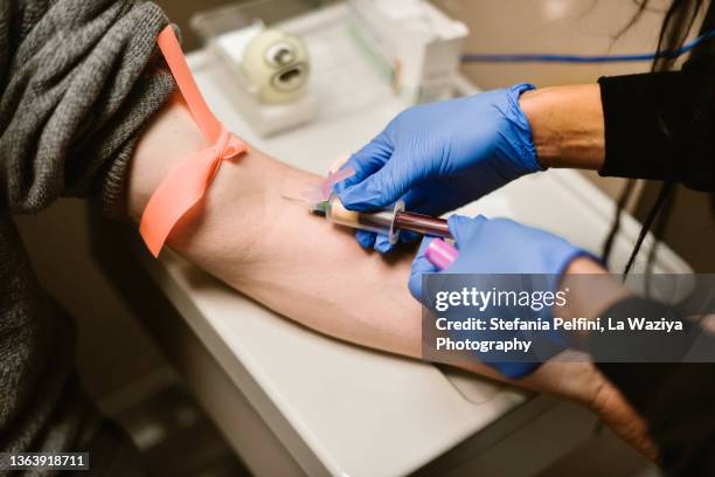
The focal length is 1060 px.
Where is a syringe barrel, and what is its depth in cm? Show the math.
Position in the image: (365, 218)
Endpoints: (326, 209), (398, 229)
Span in the image = sqrt((398 - 326)**2 + (229 - 209)**2) = 75 px
Real span ~ 5.3 cm
Depth = focal length * real span / span in the image = 1060 * 5.3 / 75 = 74.9 cm
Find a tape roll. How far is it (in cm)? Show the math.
Position in the image: (277, 66)
Endpoints: (266, 29), (287, 101)
Span in the image = sqrt((287 - 266)**2 + (101 - 29)**2) = 75 px
Real span ~ 6.1 cm
Depth = focal length * real span / span in the image = 1060 * 6.1 / 75 = 86.2 cm
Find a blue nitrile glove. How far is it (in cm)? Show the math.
Position in the image: (442, 156)
Endpoints: (341, 200), (526, 121)
Span in the image = sqrt((526 - 341)**2 + (200 - 121)**2) = 201 px
Real span ~ 14.6 cm
Depth = focal length * real span / span in the image = 1060 * 14.6 / 201 = 77.0 cm
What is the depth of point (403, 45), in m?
0.903
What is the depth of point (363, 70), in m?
0.966
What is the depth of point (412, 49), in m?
0.898
